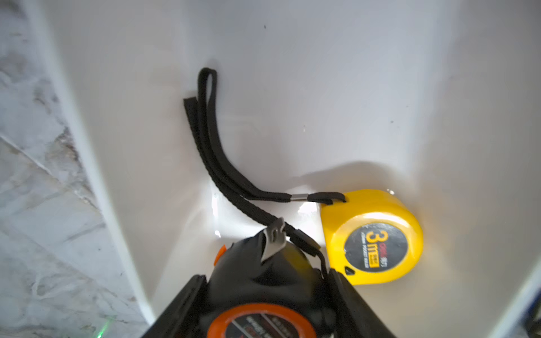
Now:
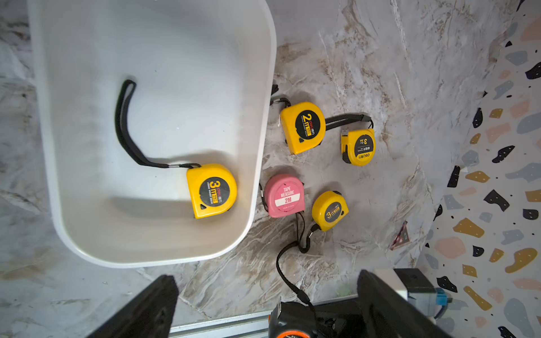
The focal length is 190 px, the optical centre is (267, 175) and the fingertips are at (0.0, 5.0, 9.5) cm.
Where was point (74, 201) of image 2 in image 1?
[160, 268]
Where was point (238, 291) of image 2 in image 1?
out of view
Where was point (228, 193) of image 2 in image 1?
[403, 251]
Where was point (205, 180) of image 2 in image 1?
[357, 229]
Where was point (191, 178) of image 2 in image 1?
[329, 224]
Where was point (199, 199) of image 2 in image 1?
[342, 258]
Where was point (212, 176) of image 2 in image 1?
[371, 221]
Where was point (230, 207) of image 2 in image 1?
[405, 274]
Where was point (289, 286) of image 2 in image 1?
out of view
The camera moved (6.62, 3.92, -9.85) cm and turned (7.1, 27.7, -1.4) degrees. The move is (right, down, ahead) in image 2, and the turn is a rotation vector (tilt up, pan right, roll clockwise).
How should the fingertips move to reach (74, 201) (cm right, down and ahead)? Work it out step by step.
In image 1: (160, 268)
Lens distortion: small
Without the rotation = (160, 268) rotated by (-7.1, -27.7, 1.4) degrees = (-61, 369)
Disparity in y = 369 - 201 = 168 px
Pixels from centre = 369 - 175 = 194 px
Depth = (focal length × move down - pixels from centre × move ahead) / disparity = (190 × 3.92 - 194 × (-9.85)) / 168 = (744.8 - (-1910.9)) / 168 = 2655.7 / 168 = 15.8 cm
Right of the camera ≈ -16.1 cm
Down from the camera ≈ 2.0 cm
Offset = (right, down, depth) - fingertips = (-16.1, 2.0, 15.8) - (0.0, 5.0, 9.5) = (-16.1, -3.0, 6.3) cm
Between the fingers? no
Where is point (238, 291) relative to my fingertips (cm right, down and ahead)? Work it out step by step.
In image 1: out of view, so can't triangulate
Depth by eye ≈ 31.1 cm
Right of the camera ≈ -4.7 cm
Down from the camera ≈ 17.8 cm
Offset = (right, down, depth) - fingertips = (-4.7, 17.8, 31.1) - (0.0, 5.0, 9.5) = (-4.7, 12.8, 21.6) cm
Between the fingers? no
